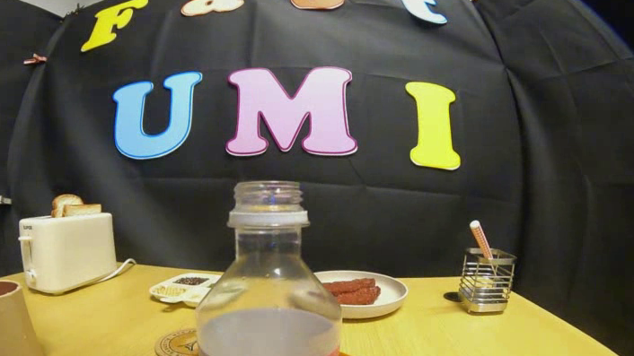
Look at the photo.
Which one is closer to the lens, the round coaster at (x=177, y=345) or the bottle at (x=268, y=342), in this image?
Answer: The bottle.
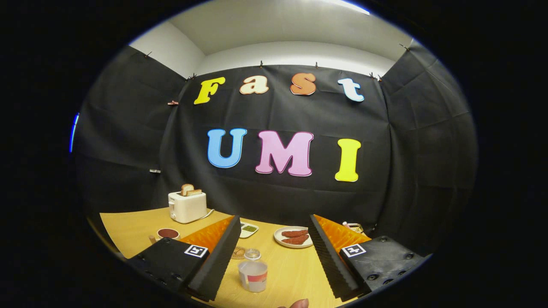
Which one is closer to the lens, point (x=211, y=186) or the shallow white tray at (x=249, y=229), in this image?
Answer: The shallow white tray at (x=249, y=229).
